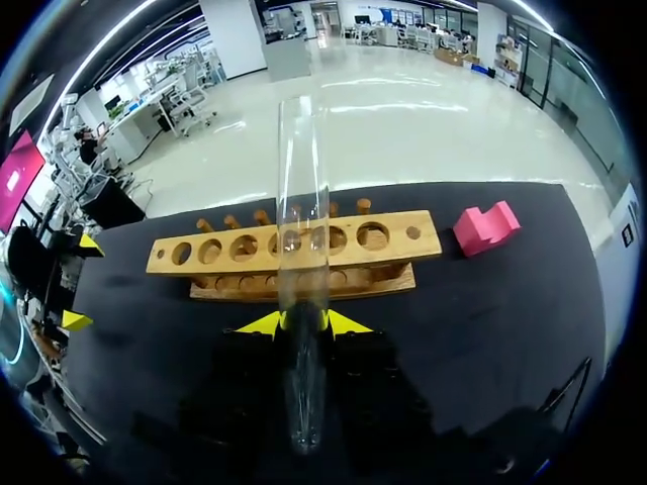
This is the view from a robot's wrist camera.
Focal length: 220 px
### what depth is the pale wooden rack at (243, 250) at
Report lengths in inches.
6.2 inches

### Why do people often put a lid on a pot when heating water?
A lid keeps heat and steam in, so the water boils sooner.

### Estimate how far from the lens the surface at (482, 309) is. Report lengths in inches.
6.3 inches

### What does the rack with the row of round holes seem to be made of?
The rack seems to be made of wood.

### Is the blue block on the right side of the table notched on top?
The block on the right side of the table is pink, not blue, and it does have a notch in its top.

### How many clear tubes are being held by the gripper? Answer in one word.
One

